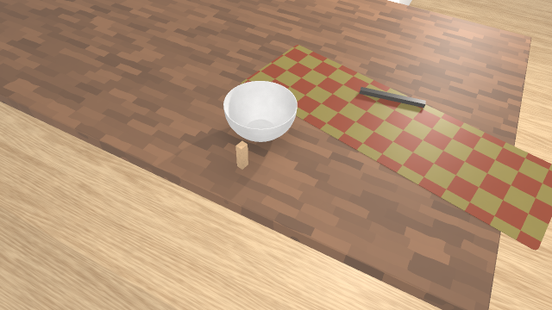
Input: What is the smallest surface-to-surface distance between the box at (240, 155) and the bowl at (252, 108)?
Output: Roughly 19 mm.
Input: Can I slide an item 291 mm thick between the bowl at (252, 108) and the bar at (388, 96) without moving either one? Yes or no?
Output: No.
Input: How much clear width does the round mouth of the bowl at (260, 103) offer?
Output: Roughly 128 mm.
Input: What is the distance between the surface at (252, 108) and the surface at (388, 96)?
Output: Roughly 282 mm.
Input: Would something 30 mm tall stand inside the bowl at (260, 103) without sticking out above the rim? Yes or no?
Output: Yes.
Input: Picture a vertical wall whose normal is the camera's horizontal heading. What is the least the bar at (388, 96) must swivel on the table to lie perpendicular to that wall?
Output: Roughly 74 degrees.
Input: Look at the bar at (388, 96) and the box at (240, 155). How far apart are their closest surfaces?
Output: Roughly 299 mm.
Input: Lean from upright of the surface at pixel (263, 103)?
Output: Roughly 38 degrees.
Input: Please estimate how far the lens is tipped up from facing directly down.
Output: Roughly 42 degrees.
